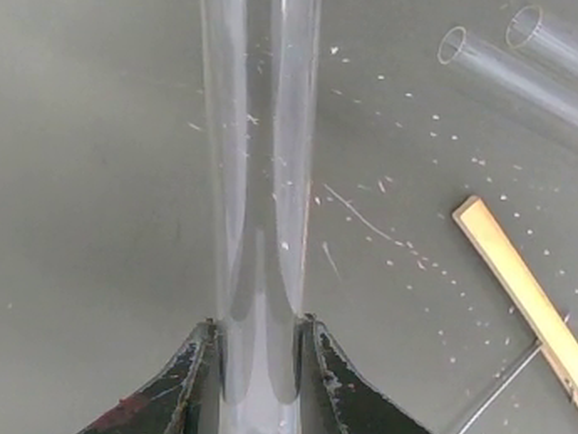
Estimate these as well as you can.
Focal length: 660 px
Of point (396, 227) and point (44, 324), the one farther from the camera is point (396, 227).
The distance of point (438, 299) from the pale wooden stick at (543, 322) is about 5.0 cm.
How much farther the pale wooden stick at (543, 322) is than point (176, 168) from the camera: 5.7 cm.
From the lens, point (198, 335) is about 13.3 cm away.
From the viewpoint of this photo, point (69, 114) is 22.0 cm away.
Depth-wise, of point (29, 104) and point (438, 299), the nearer is point (29, 104).
